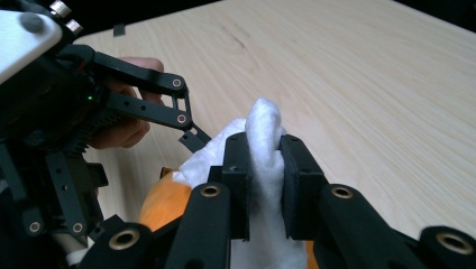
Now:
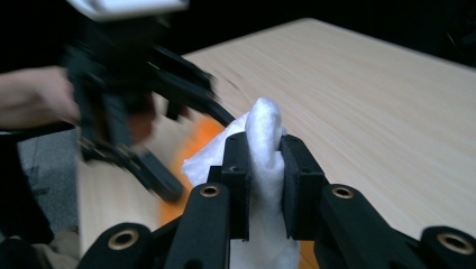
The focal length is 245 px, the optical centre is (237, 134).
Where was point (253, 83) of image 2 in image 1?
[261, 42]
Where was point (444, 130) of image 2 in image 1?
[458, 105]
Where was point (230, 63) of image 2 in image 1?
[238, 19]
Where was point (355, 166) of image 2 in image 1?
[361, 136]
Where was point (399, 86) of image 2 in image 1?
[416, 56]
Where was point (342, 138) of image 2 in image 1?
[351, 106]
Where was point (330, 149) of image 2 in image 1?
[337, 117]
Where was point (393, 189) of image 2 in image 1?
[398, 162]
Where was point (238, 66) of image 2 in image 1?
[246, 23]
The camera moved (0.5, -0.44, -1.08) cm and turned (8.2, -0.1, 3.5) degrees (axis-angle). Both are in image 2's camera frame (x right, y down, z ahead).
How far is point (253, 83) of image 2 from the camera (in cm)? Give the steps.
Match in image 1: (261, 42)
Lens distortion: small
With the camera's turn undone = (261, 42) rotated by (-8.2, 0.1, -3.5) degrees = (256, 79)
Disparity in y = 79 - 83 = -4 px, too small to triangulate
Depth by eye: about 42.8 cm
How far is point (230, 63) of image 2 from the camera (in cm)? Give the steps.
Match in image 1: (238, 19)
Lens distortion: small
With the camera's turn undone = (238, 19) rotated by (-8.2, 0.1, -3.5) degrees = (233, 59)
Disparity in y = 59 - 63 = -4 px, too small to triangulate
Depth by eye: about 49.7 cm
